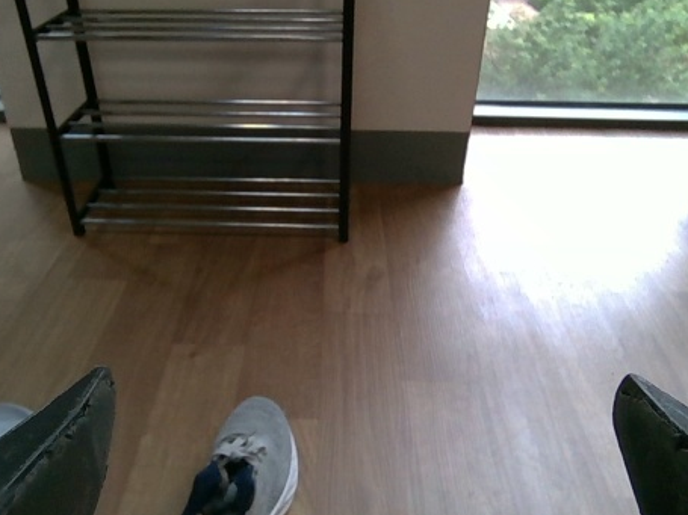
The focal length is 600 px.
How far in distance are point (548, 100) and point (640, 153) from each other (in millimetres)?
287

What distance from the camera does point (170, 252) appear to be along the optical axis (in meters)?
1.03

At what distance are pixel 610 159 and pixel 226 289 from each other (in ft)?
3.12

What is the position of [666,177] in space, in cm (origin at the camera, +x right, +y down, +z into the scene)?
(69.0, -17.2, 131.6)

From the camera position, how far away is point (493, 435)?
721 millimetres

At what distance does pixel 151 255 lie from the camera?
3.342 feet

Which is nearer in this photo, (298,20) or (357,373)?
(357,373)

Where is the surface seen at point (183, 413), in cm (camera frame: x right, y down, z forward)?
(-19.7, 19.1, 73.1)

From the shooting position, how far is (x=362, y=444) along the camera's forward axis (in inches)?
27.70

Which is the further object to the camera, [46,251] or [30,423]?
[46,251]

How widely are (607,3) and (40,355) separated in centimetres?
144.5

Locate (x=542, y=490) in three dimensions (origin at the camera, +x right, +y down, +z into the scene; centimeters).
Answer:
(21.6, 25.4, 66.5)

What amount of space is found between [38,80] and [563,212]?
97.1cm

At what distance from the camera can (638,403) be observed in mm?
93

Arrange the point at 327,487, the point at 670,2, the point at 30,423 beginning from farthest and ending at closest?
the point at 670,2, the point at 327,487, the point at 30,423

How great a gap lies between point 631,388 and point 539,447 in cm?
67.1

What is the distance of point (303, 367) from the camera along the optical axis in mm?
804

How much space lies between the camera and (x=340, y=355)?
0.83 metres

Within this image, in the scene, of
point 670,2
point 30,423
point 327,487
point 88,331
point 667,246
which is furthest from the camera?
point 670,2

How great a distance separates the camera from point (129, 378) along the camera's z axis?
0.78m

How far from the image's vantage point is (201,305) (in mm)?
906

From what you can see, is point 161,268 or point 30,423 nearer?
point 30,423

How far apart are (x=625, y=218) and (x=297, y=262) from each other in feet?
2.09
